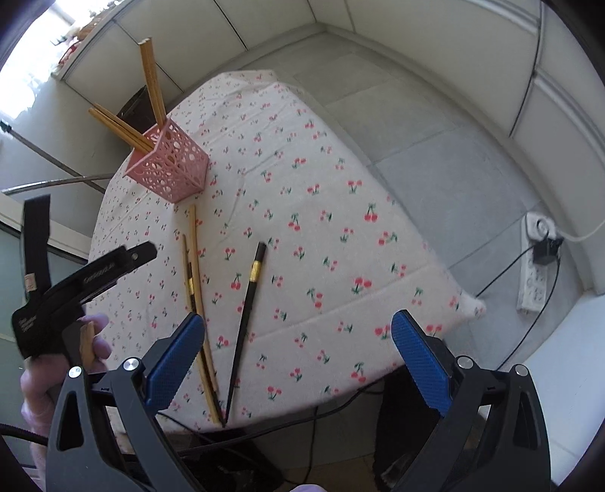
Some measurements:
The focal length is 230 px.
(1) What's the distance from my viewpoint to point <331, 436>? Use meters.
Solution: Approx. 0.370 m
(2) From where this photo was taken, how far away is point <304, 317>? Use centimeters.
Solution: Approx. 20.2 cm
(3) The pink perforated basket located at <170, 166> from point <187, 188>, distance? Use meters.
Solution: Approx. 0.051 m
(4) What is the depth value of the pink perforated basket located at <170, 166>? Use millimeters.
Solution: Approx. 245 mm
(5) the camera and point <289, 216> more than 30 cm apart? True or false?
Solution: False
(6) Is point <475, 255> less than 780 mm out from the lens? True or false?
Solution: True
